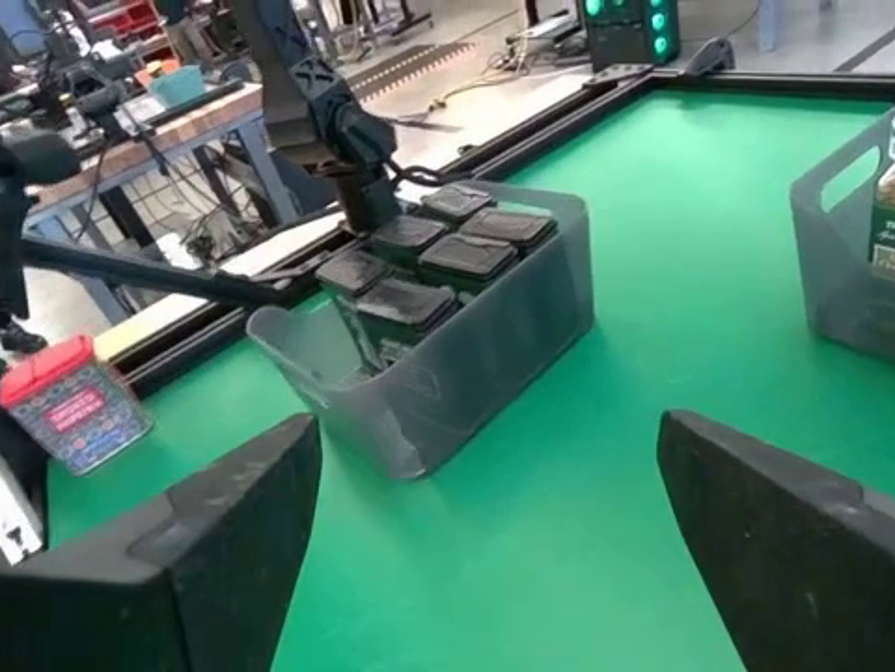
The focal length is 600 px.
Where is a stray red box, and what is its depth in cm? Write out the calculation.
Position in the image: (66, 398)
Endpoints: (33, 355), (110, 457)
Apparent size = √((110 − 33)² + (457 − 355)²) = 128 px
Physical size ≈ 9.1 cm
Distance from the camera = focal length × physical size ÷ apparent size = 600 × 9.1 ÷ 128 = 42.7 cm
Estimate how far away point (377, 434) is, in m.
0.32
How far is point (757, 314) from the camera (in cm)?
36.1
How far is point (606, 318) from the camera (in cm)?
40.3
